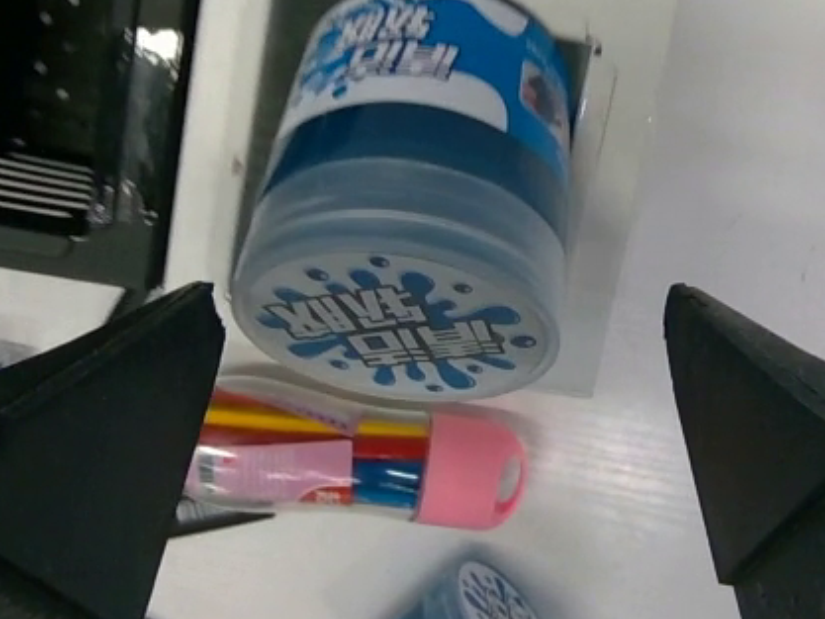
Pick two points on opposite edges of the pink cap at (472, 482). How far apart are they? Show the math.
True size ≈ 4.2 cm
Opposite edges: (465, 529), (483, 418)
Size in the image = √((483 - 465)² + (529 - 418)²) = 112 px
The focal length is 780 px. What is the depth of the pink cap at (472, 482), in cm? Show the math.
Distance from the camera = focal length · true size / size in the image = 780 · 4.2 / 112 = 29.2 cm
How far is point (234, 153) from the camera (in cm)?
17.8
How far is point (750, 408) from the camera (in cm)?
10.4
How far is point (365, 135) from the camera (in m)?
0.142
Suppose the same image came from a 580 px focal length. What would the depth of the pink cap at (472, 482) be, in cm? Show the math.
Distance from the camera = focal length · true size / size in the image = 580 · 4.2 / 112 = 21.8 cm
